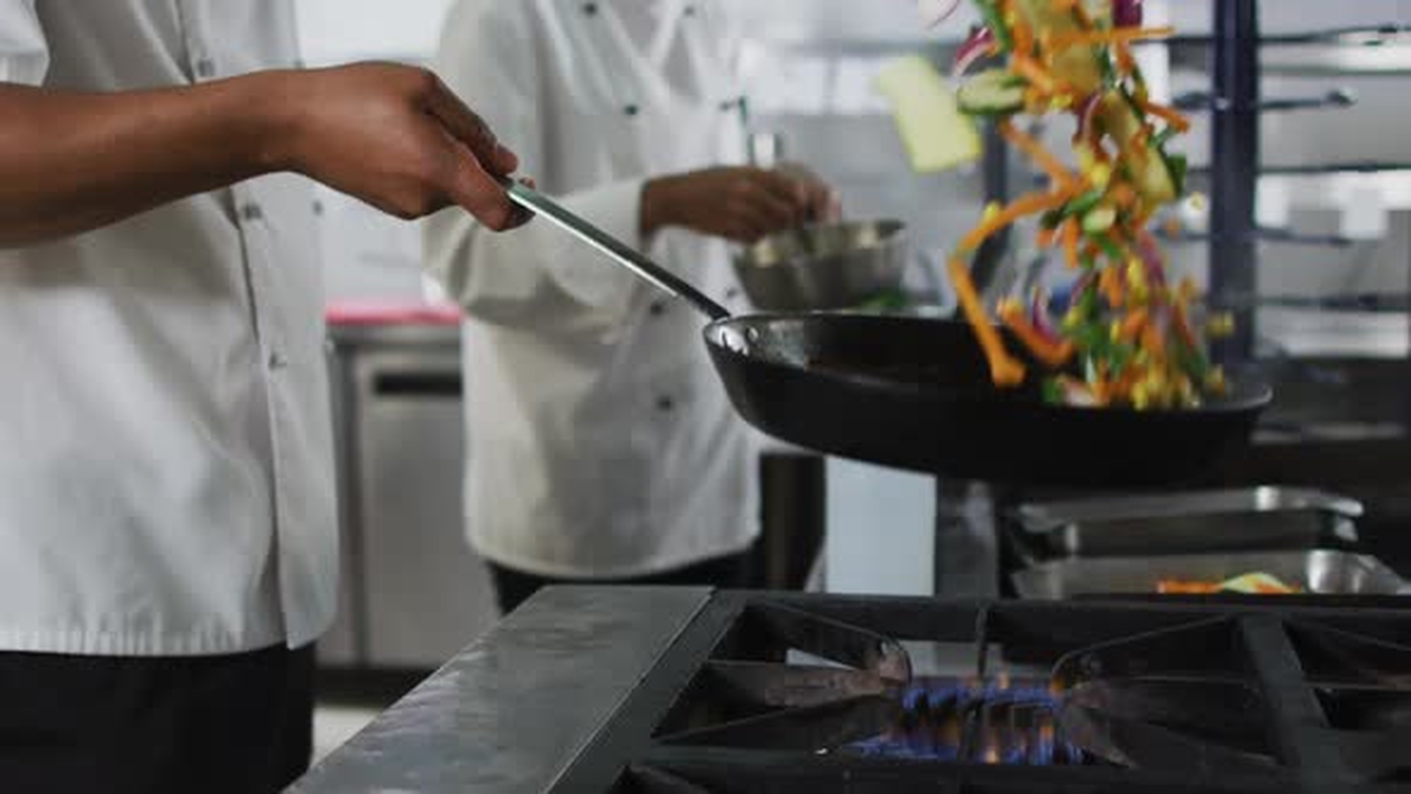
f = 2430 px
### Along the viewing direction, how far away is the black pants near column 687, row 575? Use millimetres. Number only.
3291

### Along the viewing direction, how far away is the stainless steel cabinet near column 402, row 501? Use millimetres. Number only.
4820

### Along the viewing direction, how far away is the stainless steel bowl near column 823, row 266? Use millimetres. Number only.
2830

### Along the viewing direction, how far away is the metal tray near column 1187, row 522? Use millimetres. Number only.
2475

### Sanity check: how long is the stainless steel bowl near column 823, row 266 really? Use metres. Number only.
0.200

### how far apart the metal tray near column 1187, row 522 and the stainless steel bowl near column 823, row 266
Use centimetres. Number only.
57.4

